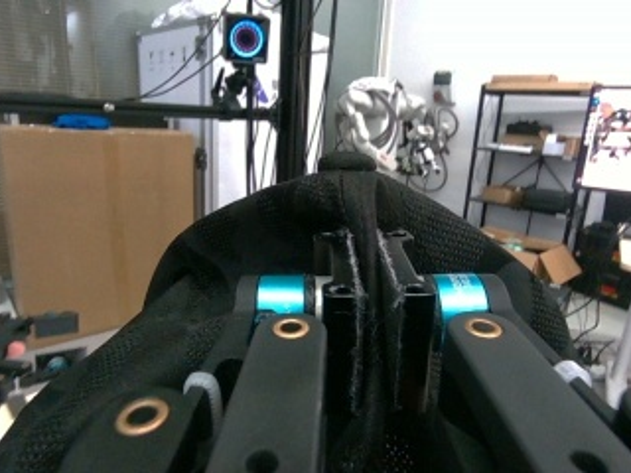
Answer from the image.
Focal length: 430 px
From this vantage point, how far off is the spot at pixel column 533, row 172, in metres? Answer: I'd say 3.06 metres.
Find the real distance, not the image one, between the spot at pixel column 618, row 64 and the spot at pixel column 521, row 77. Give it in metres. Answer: Roughly 0.52 metres in a straight line.
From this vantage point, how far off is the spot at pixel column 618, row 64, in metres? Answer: The depth is 2.52 metres.
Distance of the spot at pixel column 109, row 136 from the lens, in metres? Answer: 1.61 metres.
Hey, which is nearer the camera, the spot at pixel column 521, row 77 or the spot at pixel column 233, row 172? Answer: The closer one is the spot at pixel column 233, row 172.
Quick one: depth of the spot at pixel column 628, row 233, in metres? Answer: About 1.48 metres.
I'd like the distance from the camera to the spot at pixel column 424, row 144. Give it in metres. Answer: Its depth is about 3.03 metres.
